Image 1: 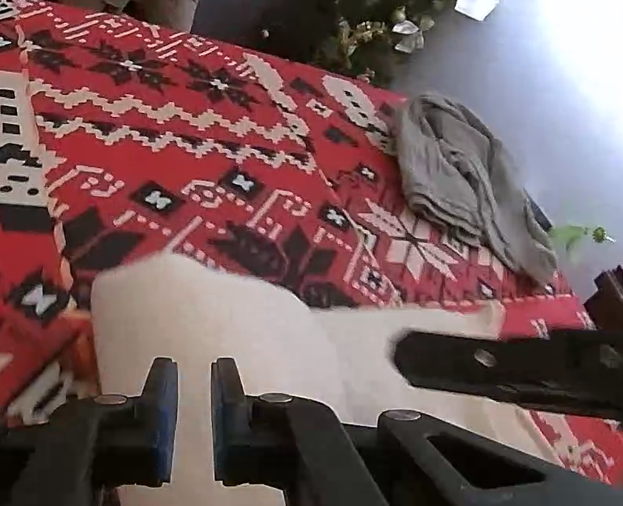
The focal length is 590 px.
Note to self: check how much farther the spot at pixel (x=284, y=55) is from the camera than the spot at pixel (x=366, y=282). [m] approximately 1.245 m
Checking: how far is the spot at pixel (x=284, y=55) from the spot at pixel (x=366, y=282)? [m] approximately 1.383 m
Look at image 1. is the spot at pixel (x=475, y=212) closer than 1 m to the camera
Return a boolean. true
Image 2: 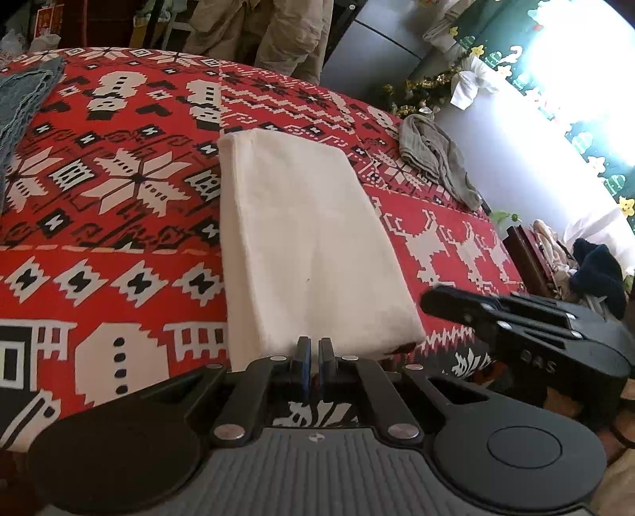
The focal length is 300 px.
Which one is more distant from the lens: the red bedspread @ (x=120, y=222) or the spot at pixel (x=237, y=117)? the spot at pixel (x=237, y=117)
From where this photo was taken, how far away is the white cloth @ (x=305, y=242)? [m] approximately 0.201 m
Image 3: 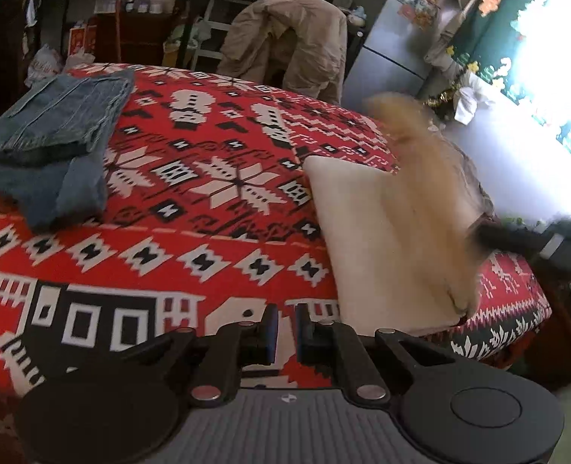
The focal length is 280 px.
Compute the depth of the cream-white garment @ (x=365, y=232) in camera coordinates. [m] approximately 0.252 m
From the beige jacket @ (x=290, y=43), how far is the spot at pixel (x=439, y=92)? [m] approximately 0.992 m
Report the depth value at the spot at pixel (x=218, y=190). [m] approximately 0.260 m
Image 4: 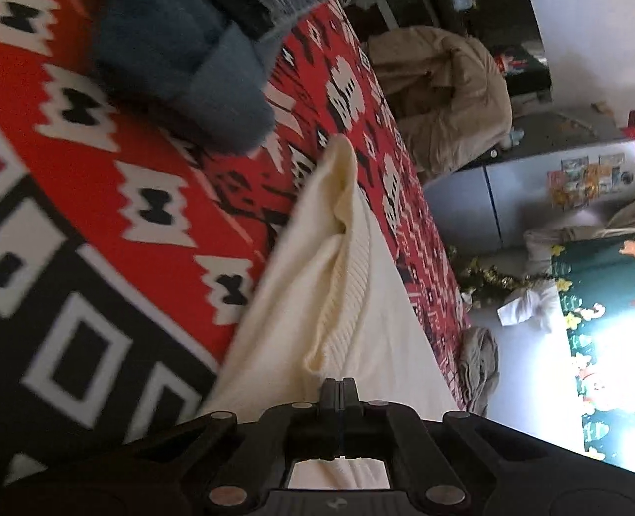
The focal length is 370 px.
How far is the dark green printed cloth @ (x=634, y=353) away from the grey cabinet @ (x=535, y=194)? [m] approximately 0.884 m
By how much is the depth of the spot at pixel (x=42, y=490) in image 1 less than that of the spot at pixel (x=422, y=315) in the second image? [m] 0.219 m
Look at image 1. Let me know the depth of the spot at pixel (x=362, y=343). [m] approximately 0.319 m
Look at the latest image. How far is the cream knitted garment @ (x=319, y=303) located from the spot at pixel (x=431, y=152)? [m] approximately 0.996 m
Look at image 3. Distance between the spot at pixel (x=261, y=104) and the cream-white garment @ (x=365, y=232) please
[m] approximately 0.316 m
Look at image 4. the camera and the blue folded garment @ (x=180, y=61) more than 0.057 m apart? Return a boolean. true
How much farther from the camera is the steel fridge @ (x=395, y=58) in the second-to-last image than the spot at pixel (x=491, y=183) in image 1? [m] 0.778 m
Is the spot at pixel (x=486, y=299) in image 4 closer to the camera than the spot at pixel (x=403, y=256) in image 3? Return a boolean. false
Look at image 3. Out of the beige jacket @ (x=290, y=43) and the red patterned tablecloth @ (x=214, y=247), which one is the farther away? the beige jacket
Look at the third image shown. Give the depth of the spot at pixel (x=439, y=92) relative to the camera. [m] approximately 1.355 m
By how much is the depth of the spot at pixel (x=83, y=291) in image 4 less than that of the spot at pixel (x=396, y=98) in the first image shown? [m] 0.599 m
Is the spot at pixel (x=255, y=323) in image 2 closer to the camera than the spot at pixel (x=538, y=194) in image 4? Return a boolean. true
